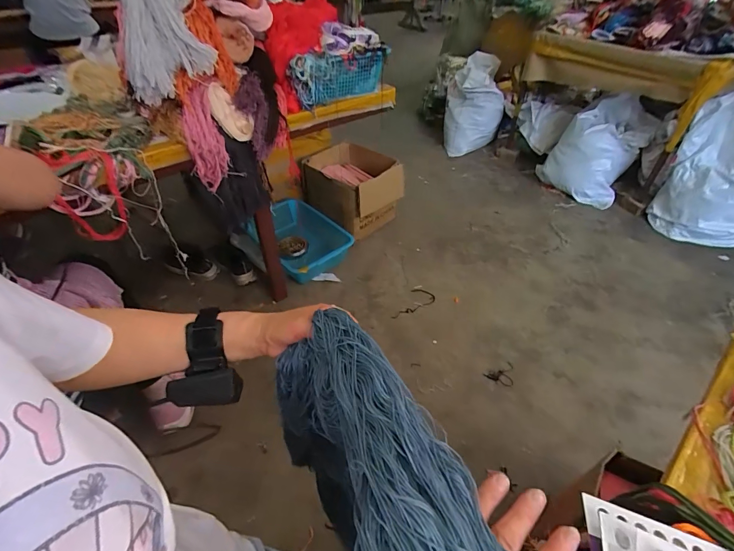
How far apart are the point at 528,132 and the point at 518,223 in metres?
0.721

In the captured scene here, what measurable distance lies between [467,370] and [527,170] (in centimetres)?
145.9

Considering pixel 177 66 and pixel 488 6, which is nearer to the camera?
pixel 177 66

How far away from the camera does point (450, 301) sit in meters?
1.389

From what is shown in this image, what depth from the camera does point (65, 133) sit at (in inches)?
31.58

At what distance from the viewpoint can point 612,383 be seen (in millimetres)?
1160

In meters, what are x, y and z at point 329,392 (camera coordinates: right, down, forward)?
(-0.035, 0.109, 0.341)

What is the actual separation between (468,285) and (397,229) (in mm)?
467

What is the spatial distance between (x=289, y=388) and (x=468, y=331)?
0.981m

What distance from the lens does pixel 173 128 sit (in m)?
0.849

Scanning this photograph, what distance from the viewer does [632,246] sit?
5.333 feet

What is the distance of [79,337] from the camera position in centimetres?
26.7

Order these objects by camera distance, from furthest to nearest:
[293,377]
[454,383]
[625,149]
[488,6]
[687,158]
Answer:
[488,6], [625,149], [687,158], [454,383], [293,377]

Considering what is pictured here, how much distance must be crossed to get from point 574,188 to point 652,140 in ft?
1.269

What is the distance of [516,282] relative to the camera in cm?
145.9

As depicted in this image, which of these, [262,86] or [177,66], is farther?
[262,86]

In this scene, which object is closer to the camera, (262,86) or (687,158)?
(262,86)

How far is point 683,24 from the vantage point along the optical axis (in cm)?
142.8

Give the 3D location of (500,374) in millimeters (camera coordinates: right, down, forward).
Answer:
(421, 312, 1150)

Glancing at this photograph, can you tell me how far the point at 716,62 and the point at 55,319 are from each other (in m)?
2.066

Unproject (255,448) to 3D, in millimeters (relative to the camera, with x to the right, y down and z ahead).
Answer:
(-305, 473, 994)

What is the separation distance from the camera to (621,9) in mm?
1588

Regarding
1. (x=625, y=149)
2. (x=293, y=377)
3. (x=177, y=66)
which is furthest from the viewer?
(x=625, y=149)
